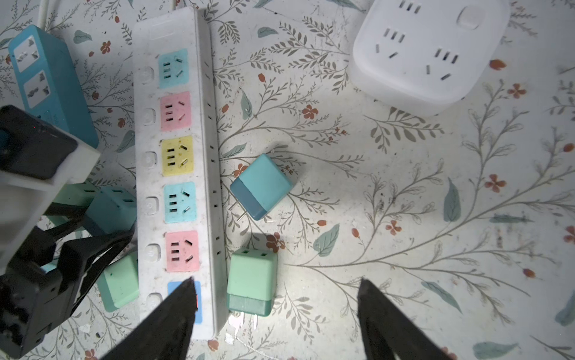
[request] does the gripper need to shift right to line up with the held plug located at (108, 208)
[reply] No
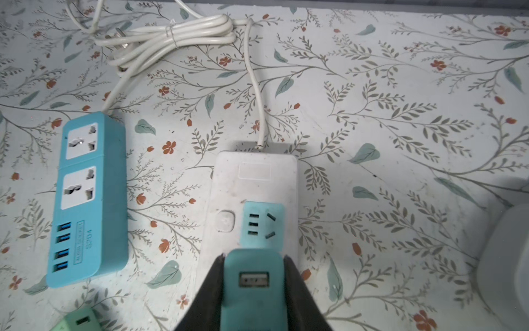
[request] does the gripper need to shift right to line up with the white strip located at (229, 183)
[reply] No
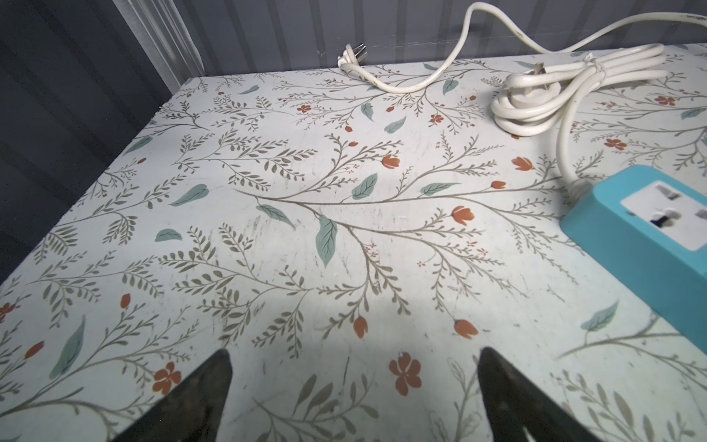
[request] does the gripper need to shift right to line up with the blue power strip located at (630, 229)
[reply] Yes
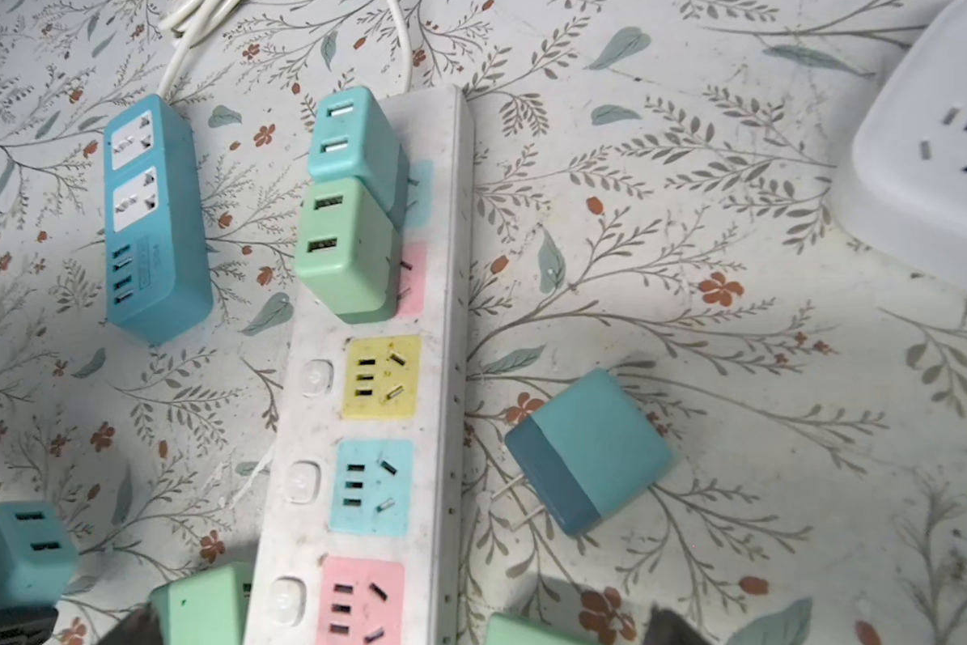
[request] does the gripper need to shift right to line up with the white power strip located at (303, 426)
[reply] No
